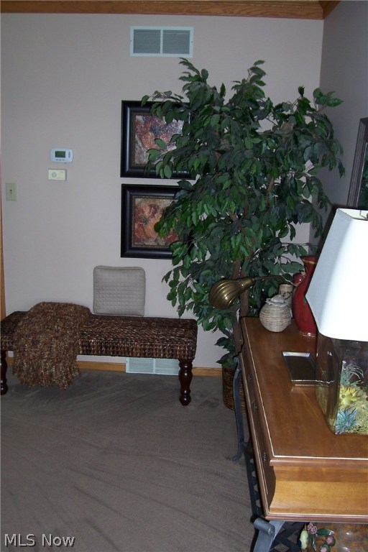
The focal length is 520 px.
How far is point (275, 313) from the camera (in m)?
2.156
